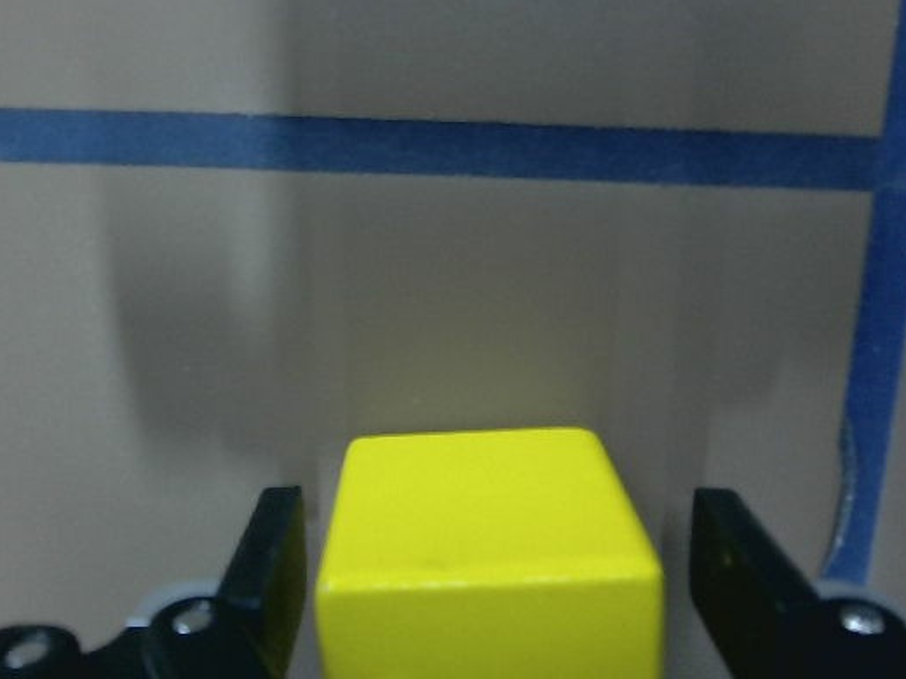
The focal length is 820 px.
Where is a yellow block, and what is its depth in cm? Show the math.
Location: (488, 552)
Endpoints: (324, 553), (654, 553)
Apparent size = 654 − 324 = 330 px
True size ≈ 5.0 cm
Depth = focal length × true size / apparent size = 820 × 5.0 / 330 = 12.4 cm
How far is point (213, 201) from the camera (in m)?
0.16
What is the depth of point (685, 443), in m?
0.17
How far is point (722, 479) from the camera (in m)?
0.17
